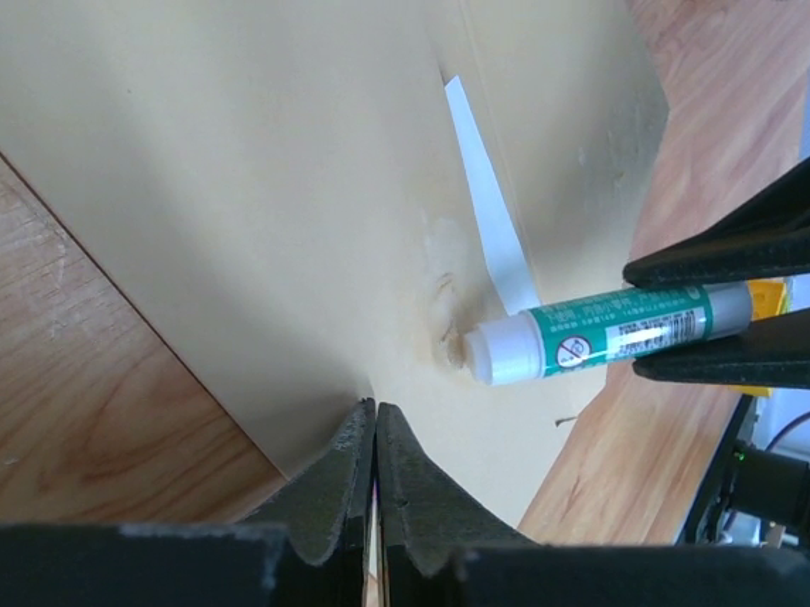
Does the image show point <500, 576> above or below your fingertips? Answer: Below.
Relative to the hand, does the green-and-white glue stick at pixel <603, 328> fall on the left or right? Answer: Right.
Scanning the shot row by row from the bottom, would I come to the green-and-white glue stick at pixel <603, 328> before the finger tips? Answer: No.
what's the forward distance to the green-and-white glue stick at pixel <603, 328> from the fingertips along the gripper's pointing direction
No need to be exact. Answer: Roughly 2 centimeters.
